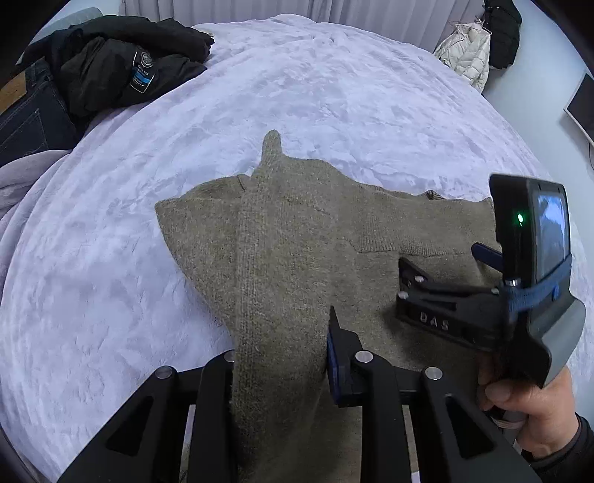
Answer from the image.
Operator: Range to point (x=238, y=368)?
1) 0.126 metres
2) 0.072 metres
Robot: 2
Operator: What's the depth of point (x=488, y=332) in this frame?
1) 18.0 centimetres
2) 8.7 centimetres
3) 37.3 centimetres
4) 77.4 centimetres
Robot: 2
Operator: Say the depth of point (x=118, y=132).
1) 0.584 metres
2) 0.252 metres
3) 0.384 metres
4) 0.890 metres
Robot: 2
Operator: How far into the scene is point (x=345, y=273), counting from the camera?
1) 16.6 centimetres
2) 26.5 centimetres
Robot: 1
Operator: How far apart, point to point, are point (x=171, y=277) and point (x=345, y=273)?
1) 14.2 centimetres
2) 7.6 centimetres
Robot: 1
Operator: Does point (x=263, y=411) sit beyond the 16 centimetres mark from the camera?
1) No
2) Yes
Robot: 1
